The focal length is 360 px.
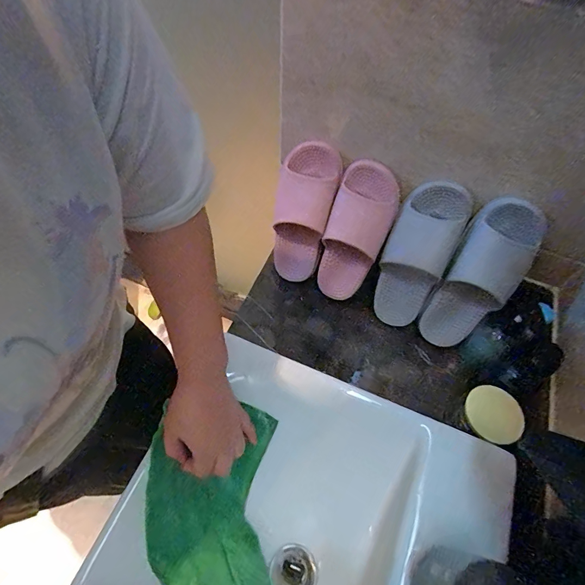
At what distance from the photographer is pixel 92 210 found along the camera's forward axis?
0.241 meters

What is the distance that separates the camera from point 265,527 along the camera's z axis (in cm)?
49.6

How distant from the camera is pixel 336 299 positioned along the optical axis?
2.272 feet

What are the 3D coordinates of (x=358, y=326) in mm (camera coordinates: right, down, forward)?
(125, 65, 688)

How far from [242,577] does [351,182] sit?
584mm

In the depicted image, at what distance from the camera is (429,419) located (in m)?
0.482

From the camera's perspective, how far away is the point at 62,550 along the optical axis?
3.561ft

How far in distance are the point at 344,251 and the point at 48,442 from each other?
467mm

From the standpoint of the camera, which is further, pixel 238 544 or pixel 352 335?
pixel 352 335

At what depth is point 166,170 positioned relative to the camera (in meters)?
0.320

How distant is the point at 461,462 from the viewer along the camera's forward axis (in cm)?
45.0

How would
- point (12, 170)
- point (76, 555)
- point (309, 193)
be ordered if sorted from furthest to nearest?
point (76, 555) → point (309, 193) → point (12, 170)

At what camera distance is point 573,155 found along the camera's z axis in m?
0.385

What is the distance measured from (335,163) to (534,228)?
12.21 inches

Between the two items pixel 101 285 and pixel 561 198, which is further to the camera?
pixel 561 198

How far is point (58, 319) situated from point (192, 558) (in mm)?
372

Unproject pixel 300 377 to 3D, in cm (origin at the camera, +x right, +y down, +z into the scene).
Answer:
(1.1, 12.0, 50.6)

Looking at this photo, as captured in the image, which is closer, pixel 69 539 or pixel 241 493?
pixel 241 493

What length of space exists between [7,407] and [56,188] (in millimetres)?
133

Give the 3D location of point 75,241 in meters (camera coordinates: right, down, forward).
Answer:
(-0.138, -0.033, 0.229)

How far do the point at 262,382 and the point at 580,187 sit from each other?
18.40 inches

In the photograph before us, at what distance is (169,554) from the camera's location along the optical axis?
42.7 cm

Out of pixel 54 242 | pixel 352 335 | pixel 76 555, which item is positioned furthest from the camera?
pixel 76 555
